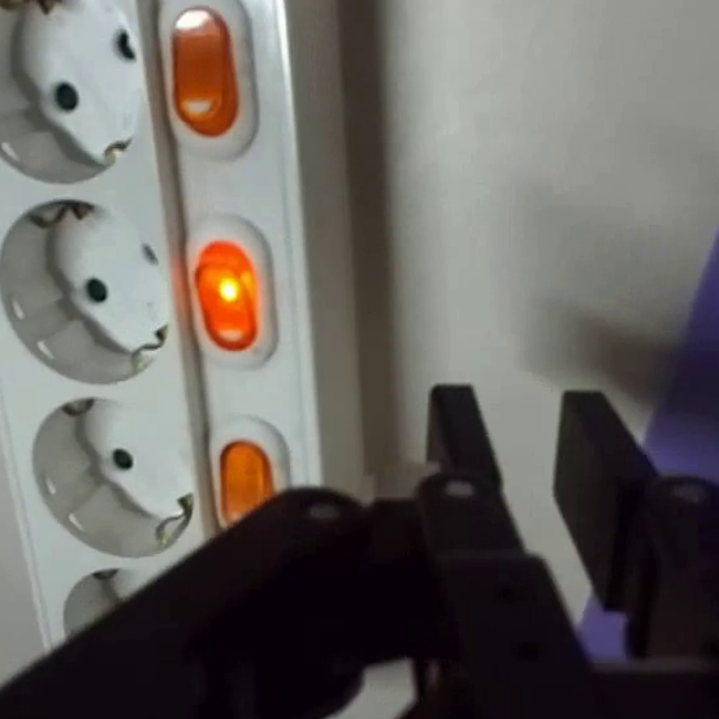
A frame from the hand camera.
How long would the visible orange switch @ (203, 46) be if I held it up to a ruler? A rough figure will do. 2 cm
